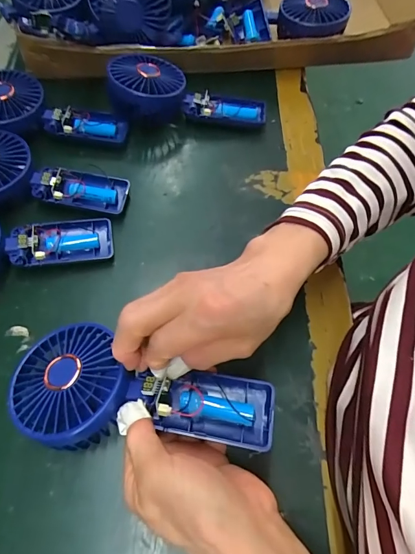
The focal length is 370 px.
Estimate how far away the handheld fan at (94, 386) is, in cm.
25.4
